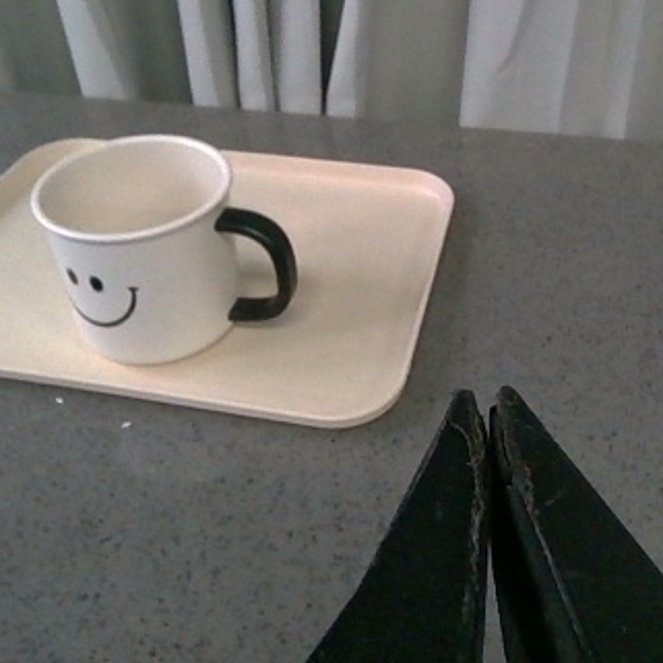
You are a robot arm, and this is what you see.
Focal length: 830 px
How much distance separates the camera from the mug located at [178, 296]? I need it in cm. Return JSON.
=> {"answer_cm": 39.1}
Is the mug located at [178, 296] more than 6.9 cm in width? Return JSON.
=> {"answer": true}
